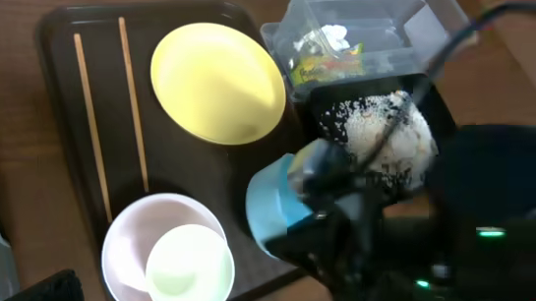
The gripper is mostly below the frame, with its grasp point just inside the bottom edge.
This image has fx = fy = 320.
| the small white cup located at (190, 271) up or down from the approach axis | Down. |
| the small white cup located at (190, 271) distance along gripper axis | 0.133 metres. |
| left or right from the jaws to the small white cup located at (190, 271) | Left. |
